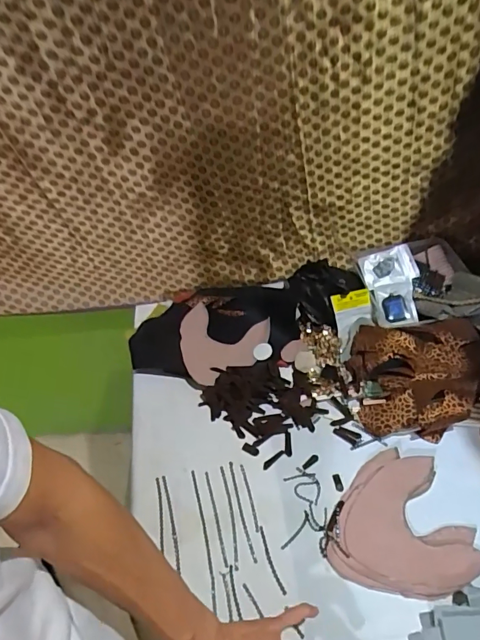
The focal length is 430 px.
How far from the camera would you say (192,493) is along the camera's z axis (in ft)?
2.142

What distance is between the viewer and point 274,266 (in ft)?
3.238

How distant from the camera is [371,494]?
61.9 cm

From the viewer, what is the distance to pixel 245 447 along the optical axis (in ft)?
2.251

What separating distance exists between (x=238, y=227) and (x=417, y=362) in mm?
445

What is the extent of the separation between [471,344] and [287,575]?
0.442 meters

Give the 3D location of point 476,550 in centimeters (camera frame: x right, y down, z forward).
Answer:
(31.6, 30.8, 56.5)

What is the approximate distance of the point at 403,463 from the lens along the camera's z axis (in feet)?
2.114

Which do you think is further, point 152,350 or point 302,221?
point 302,221

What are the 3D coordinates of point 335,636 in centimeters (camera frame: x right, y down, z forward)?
(11.7, 39.0, 52.5)

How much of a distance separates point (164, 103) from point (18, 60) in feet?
0.691

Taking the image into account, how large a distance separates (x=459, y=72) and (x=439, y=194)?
23.9 cm

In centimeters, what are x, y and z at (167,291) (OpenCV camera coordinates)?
(-17.3, -6.8, 102.8)

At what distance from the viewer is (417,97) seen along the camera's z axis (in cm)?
70.7

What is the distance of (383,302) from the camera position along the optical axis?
800mm

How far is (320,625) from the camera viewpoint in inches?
21.05

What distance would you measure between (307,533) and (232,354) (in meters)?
0.316

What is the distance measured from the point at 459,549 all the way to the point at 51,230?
0.893m

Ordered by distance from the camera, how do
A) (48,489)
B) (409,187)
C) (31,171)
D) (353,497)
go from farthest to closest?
(409,187) → (31,171) → (353,497) → (48,489)

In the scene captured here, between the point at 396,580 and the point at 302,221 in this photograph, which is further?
the point at 302,221

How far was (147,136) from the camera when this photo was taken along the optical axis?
0.734m

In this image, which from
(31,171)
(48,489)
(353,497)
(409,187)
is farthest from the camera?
(409,187)

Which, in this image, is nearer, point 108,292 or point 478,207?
point 478,207
